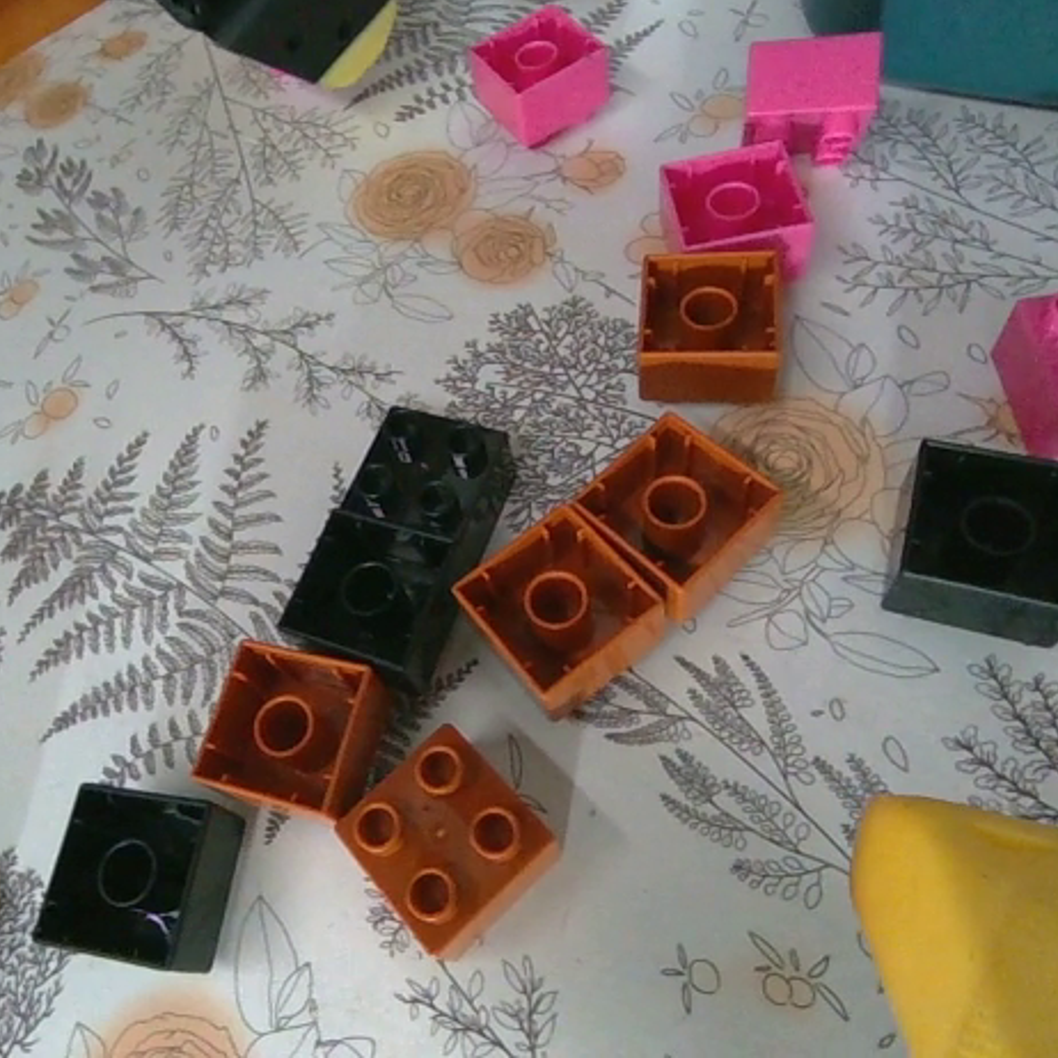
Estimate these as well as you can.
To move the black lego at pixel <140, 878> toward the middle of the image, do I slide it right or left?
right
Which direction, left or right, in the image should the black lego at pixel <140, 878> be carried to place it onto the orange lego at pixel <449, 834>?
right
